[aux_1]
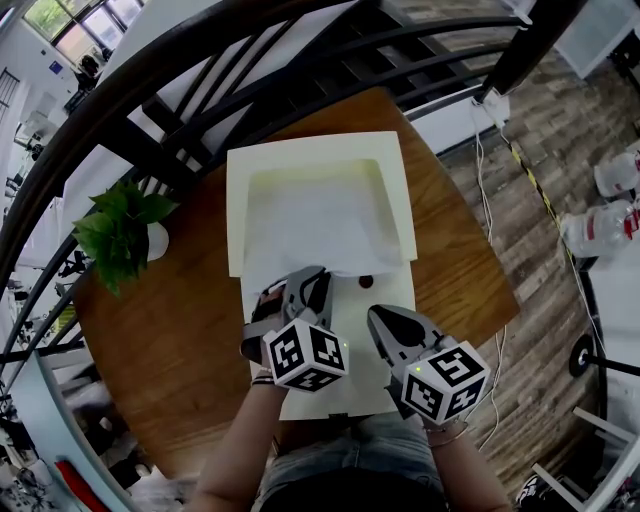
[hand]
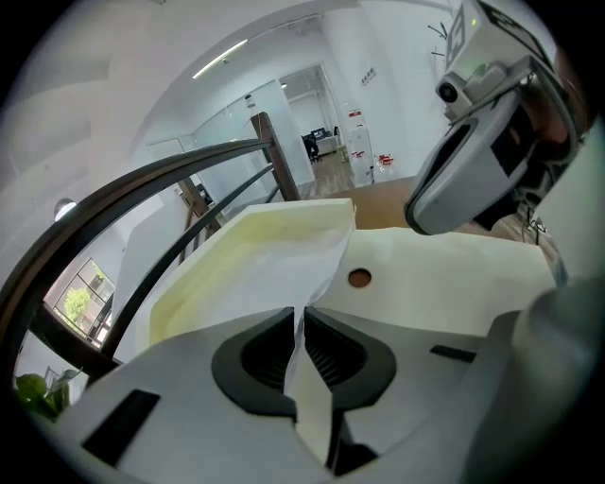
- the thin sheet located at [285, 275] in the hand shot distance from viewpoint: 18 cm
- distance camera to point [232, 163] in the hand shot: 294 cm
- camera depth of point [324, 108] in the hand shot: 333 cm
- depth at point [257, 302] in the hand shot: 16 cm
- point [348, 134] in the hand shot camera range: 206 cm
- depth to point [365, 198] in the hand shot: 28 cm
